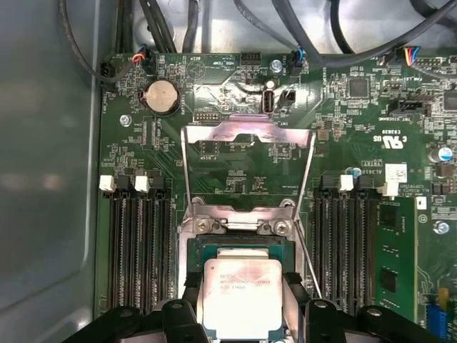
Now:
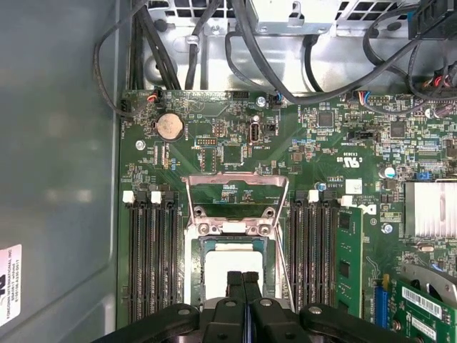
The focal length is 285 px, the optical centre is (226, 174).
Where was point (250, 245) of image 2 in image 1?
[263, 250]
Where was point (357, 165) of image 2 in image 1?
[400, 146]
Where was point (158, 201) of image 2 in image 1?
[145, 189]
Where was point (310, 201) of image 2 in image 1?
[341, 189]
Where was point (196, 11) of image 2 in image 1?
out of view
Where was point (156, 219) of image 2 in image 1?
[144, 213]
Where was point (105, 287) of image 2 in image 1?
[76, 298]
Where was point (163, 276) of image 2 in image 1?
[152, 285]
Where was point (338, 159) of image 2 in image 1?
[375, 138]
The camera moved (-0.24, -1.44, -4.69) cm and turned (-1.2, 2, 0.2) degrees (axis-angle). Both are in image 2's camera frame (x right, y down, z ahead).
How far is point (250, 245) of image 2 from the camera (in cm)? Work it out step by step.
Same point in image 1: (263, 250)
Lens distortion: small
With the camera's turn undone = (263, 250) rotated by (1.2, -2, -0.2) degrees = (253, 243)
Disparity in x = 253 - 250 = 3 px, too small to triangulate
Depth ~ 21.5 cm
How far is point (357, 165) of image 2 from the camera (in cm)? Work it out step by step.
Same point in image 1: (400, 146)
Lens distortion: small
With the camera's turn undone = (400, 146) rotated by (1.2, -2, -0.2) degrees = (387, 140)
Disparity in x = 387 - 357 = 30 px
Pixels from centre = 387 - 226 = 161 px
Depth = (focal length * move right - pixels from centre * move ahead) / disparity = (285 * (-0.24) - 161 * (-4.69)) / 30 = (-68.4 - (-755.09)) / 30 = 686.69 / 30 = 22.9 cm
